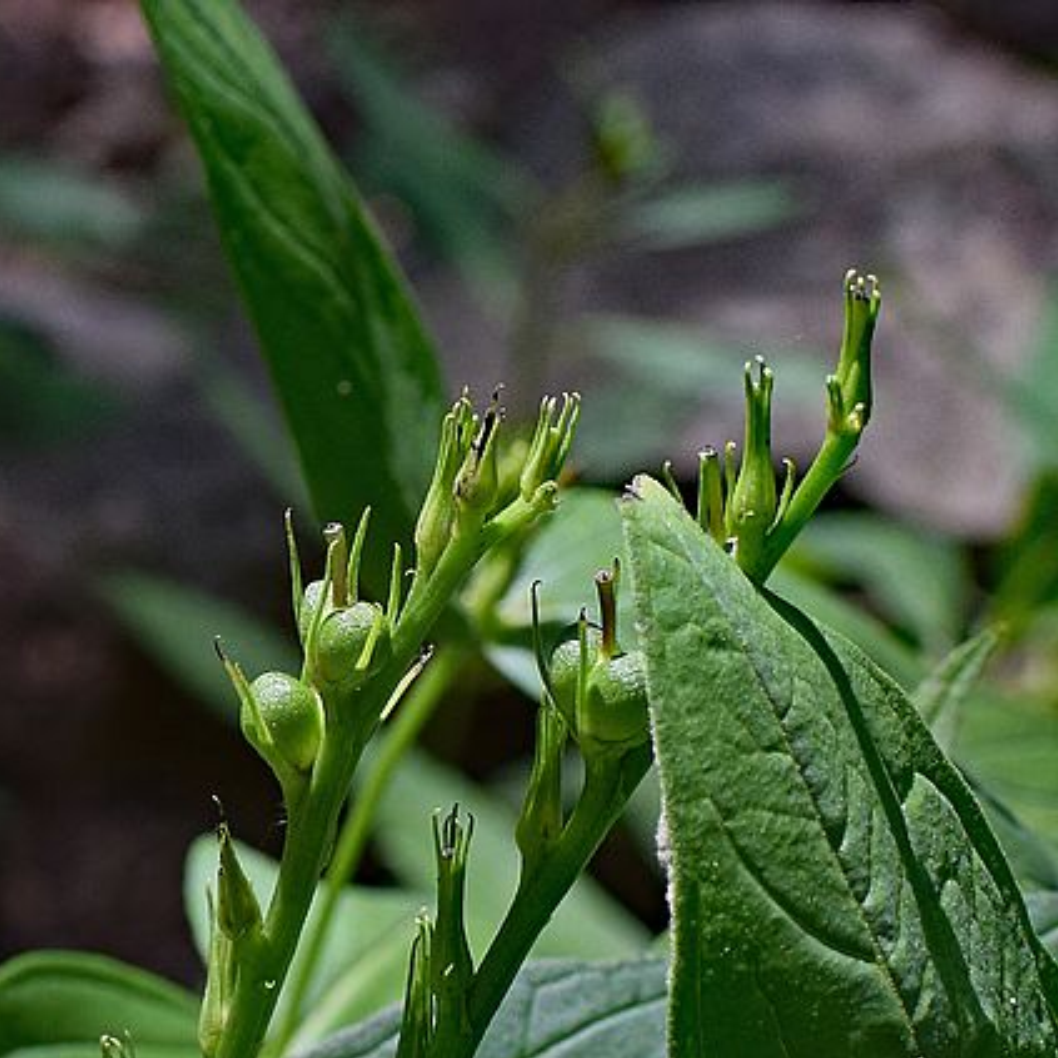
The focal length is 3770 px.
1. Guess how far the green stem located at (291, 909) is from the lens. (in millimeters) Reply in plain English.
Roughly 246 millimeters from the viewpoint.
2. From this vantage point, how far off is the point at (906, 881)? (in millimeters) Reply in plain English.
About 237 millimeters from the camera.
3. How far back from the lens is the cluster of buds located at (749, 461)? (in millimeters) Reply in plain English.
The cluster of buds located at (749, 461) sits about 244 millimeters away.
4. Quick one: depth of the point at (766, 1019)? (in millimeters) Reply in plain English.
Estimated at 233 millimeters.
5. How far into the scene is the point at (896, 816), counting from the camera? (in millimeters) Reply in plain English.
Approximately 238 millimeters.
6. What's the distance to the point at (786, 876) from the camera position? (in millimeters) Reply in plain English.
The depth is 230 millimeters.
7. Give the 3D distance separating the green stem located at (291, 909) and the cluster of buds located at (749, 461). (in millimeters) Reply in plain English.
About 42 millimeters apart.
